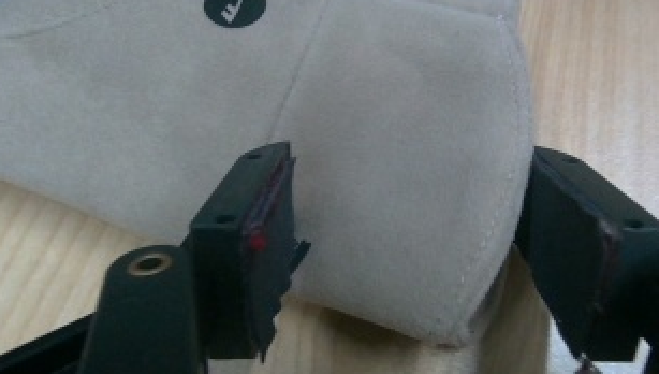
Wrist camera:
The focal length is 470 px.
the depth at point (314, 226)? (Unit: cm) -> approx. 9.7 cm
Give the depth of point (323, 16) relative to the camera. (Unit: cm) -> approx. 11.7 cm
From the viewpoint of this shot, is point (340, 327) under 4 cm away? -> no
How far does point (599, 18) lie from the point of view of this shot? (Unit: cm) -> approx. 13.5 cm
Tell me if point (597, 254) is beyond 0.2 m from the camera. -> no
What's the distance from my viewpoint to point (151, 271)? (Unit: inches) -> approx. 2.5 in
